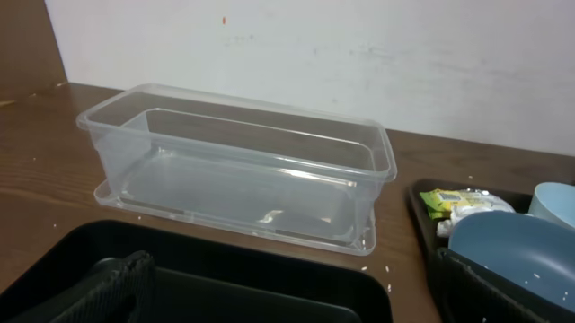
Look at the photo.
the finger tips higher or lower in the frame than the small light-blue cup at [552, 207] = Lower.
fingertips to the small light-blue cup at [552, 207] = 42.6 centimetres.
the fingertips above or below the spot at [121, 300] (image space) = Above.
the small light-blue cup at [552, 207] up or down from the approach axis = Down.
